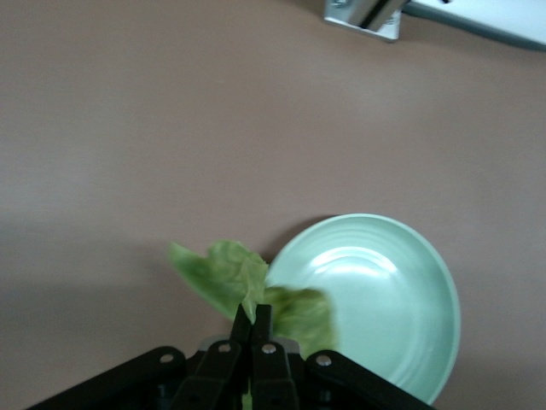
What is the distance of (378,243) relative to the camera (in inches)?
12.69

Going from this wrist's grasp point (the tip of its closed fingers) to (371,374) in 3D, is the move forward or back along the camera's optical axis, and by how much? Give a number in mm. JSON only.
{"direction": "back", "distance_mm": 60}

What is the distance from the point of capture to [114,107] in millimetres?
282

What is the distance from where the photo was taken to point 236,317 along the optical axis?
0.486 feet

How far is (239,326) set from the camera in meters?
0.138

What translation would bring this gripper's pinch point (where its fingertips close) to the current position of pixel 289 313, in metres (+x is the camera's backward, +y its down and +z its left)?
(-0.002, -0.009, -0.017)

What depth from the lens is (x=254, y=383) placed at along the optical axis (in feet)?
0.303

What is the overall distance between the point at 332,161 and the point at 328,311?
7.27 inches

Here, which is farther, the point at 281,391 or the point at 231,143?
the point at 231,143

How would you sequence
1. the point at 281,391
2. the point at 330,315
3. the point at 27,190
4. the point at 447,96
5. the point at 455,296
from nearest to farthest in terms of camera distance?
the point at 281,391 → the point at 330,315 → the point at 27,190 → the point at 455,296 → the point at 447,96

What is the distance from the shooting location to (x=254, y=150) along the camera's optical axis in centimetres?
30.9

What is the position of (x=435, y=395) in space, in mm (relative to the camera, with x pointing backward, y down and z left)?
(-315, 179, -154)

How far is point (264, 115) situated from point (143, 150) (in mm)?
115

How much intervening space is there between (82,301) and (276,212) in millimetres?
177

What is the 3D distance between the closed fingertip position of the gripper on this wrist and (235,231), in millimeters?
142

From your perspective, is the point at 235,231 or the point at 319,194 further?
the point at 319,194

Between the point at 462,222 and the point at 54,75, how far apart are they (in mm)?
418

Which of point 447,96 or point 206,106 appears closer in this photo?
point 206,106

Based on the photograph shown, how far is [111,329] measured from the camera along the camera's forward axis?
0.265m

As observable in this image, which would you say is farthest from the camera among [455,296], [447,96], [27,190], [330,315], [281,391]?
[447,96]

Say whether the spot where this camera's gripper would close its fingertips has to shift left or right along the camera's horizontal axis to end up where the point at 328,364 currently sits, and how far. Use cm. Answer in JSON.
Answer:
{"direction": "right", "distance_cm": 2.7}

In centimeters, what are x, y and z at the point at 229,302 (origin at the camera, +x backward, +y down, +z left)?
(-16.4, 4.7, 2.3)

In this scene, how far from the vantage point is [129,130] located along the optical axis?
0.283m

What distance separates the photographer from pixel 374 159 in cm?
34.0

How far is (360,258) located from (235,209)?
0.422 feet

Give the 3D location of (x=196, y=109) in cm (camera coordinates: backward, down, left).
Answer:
(-30.0, -9.0, 7.2)

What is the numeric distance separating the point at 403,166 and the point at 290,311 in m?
0.242
